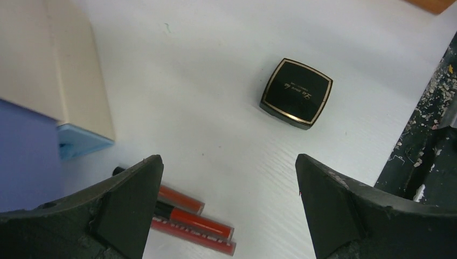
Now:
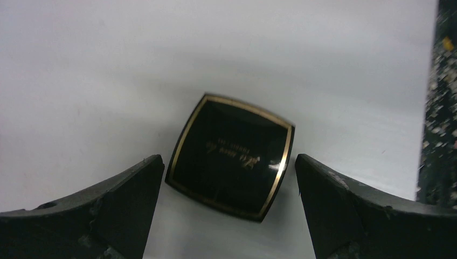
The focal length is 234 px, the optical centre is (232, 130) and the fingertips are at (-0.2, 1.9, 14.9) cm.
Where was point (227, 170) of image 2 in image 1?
[295, 97]
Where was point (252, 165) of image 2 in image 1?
[309, 97]
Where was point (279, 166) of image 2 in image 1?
[323, 99]
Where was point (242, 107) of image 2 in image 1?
[305, 67]
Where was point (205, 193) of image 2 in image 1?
[282, 108]
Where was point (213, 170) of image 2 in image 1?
[287, 96]
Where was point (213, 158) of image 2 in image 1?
[288, 91]
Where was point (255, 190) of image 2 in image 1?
[309, 110]
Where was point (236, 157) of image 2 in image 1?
[300, 92]
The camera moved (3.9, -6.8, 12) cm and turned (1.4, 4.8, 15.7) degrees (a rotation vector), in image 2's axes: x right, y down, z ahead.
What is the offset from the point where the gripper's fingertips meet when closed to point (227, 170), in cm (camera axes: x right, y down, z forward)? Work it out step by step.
Match in image 1: (295, 97)
Lens distortion: small
Without the rotation = (295, 97) rotated by (-1.4, -4.8, -15.7) degrees = (264, 90)
Disparity in y = 90 - 170 = -80 px
Pixels from centre = 90 - 130 = -40 px
Depth = (focal length * move down - pixels from centre * move ahead) / disparity = (234 * (-6.8) - (-40) * 12) / (-80) = (-1591.2 - (-480)) / (-80) = -1111.2 / (-80) = 13.9 cm
Right of the camera = (x - centre x) * depth / focal length = (227 - 232) * 13.9 / 234 = -0.3 cm
Down from the camera = (y - centre y) * depth / focal length = (170 - 130) * 13.9 / 234 = 2.4 cm
From the fingertips = (right, down, depth) - fingertips = (-0.3, 2.4, 13.9) - (-0.2, 1.9, 14.9) = (-0.1, 0.5, -1.0) cm
Between the fingers? yes
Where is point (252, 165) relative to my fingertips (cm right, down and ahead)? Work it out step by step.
Match in image 1: (309, 97)
Lens distortion: small
Without the rotation = (309, 97) rotated by (-1.4, -4.8, -15.7) degrees = (277, 87)
Disparity in y = 87 - 165 = -78 px
Pixels from centre = 87 - 130 = -43 px
Depth = (focal length * move down - pixels from centre * move ahead) / disparity = (234 * (-6.8) - (-43) * 12) / (-78) = (-1591.2 - (-516)) / (-78) = -1075.2 / (-78) = 13.8 cm
Right of the camera = (x - centre x) * depth / focal length = (252 - 232) * 13.8 / 234 = 1.2 cm
Down from the camera = (y - centre y) * depth / focal length = (165 - 130) * 13.8 / 234 = 2.1 cm
From the fingertips = (right, down, depth) - fingertips = (1.2, 2.1, 13.8) - (-0.2, 1.9, 14.9) = (1.4, 0.2, -1.1) cm
Between the fingers? yes
